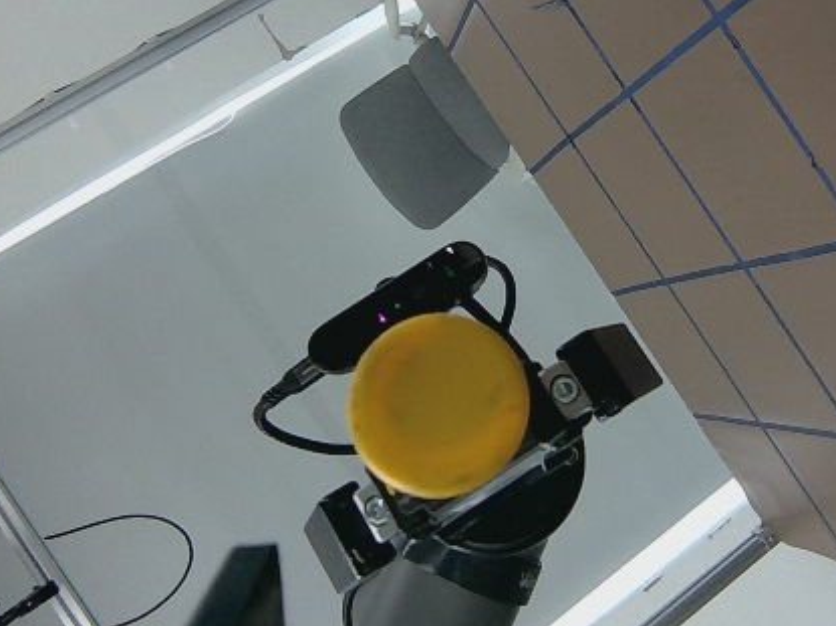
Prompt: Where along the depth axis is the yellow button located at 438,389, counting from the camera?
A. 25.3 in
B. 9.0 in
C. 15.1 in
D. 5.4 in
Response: B

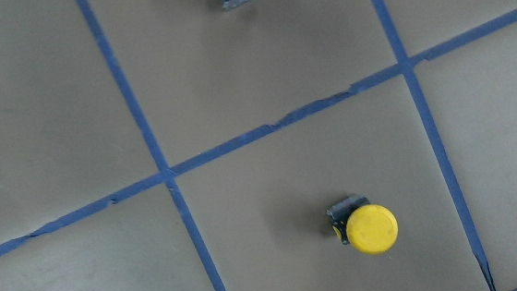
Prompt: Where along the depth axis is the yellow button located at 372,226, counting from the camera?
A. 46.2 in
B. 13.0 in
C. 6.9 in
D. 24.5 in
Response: B

